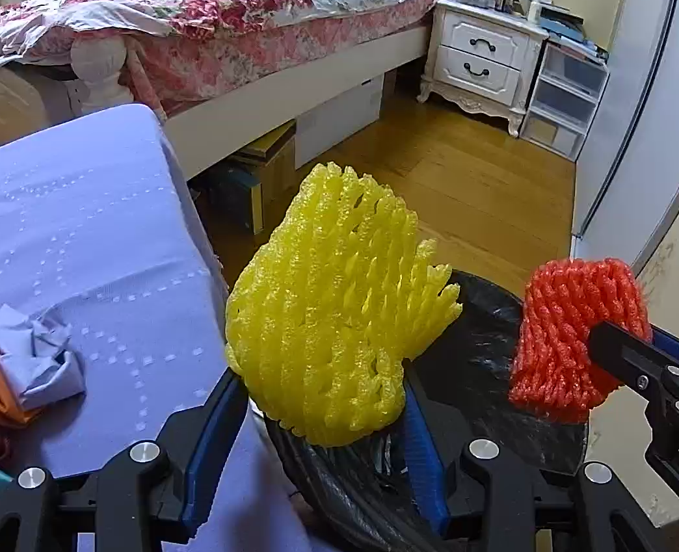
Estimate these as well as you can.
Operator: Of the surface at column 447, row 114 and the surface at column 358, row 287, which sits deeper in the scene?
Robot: That's the surface at column 447, row 114.
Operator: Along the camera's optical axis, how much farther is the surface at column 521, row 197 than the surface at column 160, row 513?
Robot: The surface at column 521, row 197 sits 1.298 m further back.
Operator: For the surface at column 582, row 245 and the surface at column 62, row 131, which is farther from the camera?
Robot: The surface at column 582, row 245 is more distant.
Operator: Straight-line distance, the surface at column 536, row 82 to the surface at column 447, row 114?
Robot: Looks like 0.474 m.
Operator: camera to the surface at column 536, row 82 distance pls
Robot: About 1.522 m from the camera.
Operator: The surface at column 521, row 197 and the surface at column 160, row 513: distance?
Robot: It's about 1.516 m.
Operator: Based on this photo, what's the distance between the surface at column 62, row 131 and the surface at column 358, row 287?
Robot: Straight line: 0.345 m.
